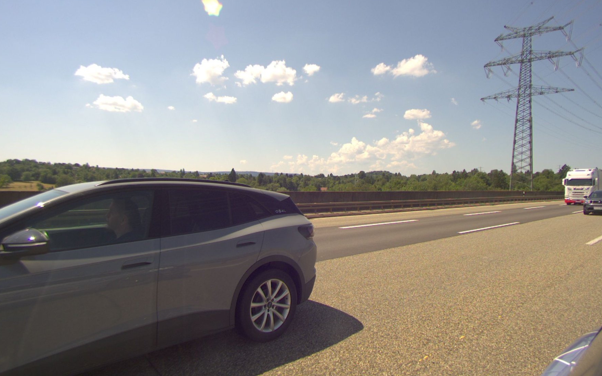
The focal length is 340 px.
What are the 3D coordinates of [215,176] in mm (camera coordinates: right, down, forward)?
(-824, -108, 3253)

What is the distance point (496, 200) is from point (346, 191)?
24416mm

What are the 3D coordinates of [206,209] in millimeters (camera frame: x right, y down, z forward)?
(-891, 193, 3163)

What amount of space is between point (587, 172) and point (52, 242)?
4678cm

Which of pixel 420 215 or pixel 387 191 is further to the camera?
pixel 387 191

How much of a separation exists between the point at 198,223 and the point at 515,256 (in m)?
7.80

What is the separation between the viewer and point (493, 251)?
28.4ft

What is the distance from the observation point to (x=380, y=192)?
25.6 meters

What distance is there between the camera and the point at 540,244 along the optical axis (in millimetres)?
9678

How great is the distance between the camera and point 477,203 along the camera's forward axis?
1339 inches

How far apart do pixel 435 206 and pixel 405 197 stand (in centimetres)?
291

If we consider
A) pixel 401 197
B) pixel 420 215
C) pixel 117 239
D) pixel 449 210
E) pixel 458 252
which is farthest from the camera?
pixel 401 197

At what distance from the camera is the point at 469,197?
3297cm

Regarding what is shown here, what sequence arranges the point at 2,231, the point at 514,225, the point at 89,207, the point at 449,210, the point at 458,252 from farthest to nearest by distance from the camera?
the point at 449,210
the point at 514,225
the point at 458,252
the point at 2,231
the point at 89,207

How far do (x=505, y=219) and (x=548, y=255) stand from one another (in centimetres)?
1061

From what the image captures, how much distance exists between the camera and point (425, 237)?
1104 cm

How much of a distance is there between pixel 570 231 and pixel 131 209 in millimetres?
14996

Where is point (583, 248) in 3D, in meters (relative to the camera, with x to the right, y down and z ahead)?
(7.29, 1.51, 8.91)

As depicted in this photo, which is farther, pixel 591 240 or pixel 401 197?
pixel 401 197

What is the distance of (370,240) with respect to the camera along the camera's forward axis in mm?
10563

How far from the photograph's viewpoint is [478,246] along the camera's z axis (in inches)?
366

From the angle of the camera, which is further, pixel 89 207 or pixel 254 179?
pixel 254 179

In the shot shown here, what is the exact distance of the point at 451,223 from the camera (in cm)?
1584
